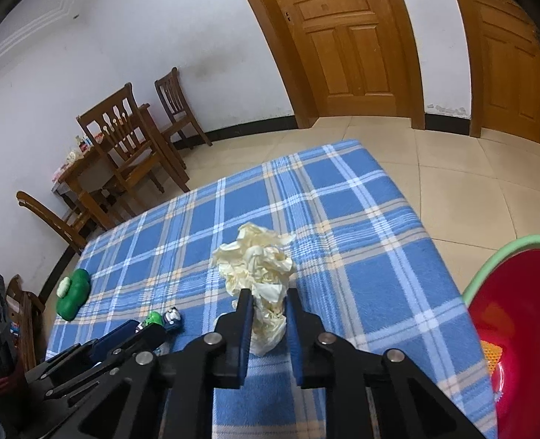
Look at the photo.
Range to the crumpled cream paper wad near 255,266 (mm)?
about 128 mm

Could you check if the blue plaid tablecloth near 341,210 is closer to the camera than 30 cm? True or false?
true

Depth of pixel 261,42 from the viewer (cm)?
about 129.6 cm

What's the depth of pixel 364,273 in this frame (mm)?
about 149 mm

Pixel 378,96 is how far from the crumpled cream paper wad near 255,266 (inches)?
about 71.3 in

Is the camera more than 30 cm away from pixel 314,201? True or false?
false

